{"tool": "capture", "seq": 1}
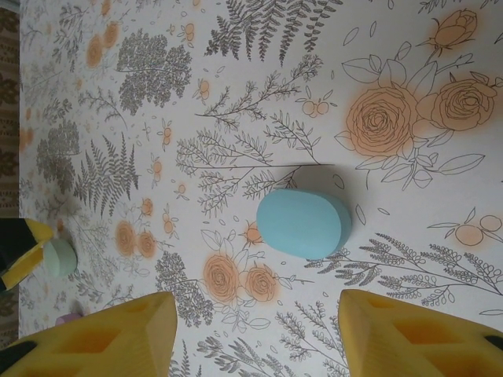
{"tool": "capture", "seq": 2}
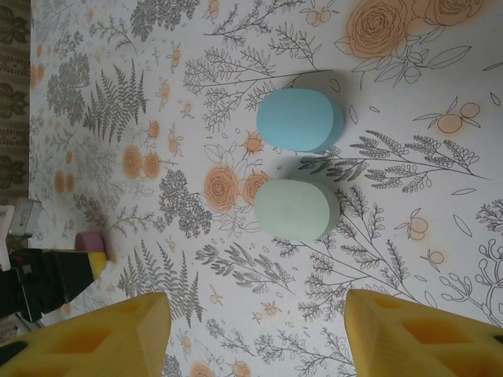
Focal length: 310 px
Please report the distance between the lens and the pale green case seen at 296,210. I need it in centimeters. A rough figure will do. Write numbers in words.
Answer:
Twenty centimetres.
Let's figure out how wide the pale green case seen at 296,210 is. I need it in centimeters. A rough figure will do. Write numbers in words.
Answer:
Four centimetres.
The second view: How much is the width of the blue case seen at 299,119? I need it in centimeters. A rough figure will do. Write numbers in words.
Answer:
Four centimetres.
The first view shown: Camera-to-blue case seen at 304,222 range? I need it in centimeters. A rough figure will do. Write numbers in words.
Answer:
Eighteen centimetres.
